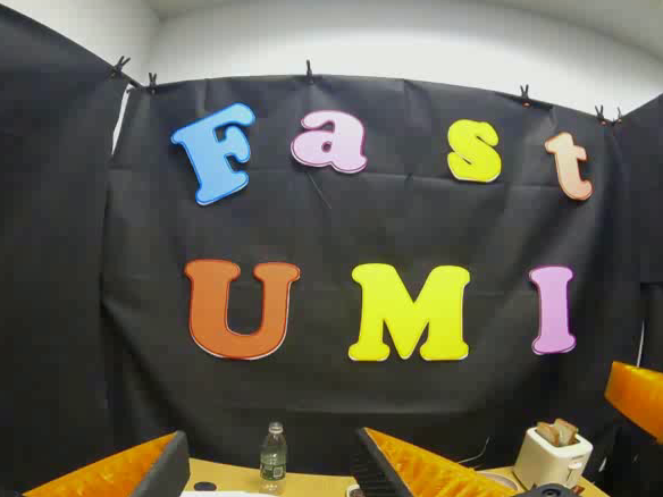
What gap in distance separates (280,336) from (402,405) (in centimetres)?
39.0

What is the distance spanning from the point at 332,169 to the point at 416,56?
101.3cm

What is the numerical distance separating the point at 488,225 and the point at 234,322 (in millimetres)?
763

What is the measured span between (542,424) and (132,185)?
51.34 inches

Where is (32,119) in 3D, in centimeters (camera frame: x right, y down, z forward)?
(-71.8, -39.2, 61.6)

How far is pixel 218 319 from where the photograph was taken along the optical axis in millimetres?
891

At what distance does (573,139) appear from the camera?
952 millimetres

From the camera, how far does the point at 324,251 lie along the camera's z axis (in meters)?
0.951

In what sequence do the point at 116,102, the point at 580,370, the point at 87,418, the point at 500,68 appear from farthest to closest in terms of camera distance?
the point at 500,68 > the point at 116,102 > the point at 580,370 > the point at 87,418

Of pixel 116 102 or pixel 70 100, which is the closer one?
pixel 70 100

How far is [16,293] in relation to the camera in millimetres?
587

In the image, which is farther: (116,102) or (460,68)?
(460,68)

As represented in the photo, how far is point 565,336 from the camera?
852mm

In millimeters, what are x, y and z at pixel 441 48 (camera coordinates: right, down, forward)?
(566, -1110, 1465)

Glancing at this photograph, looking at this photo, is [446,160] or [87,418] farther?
[446,160]

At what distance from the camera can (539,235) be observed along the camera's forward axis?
93.9 cm

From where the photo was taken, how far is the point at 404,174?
996mm

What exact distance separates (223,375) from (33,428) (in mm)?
540

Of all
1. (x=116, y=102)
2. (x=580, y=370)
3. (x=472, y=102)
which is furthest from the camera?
(x=472, y=102)

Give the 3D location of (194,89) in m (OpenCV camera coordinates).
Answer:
(-0.424, -0.605, 1.020)

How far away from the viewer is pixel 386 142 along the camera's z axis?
1.018 metres

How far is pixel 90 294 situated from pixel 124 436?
48.7 cm

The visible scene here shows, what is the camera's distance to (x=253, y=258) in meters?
0.933
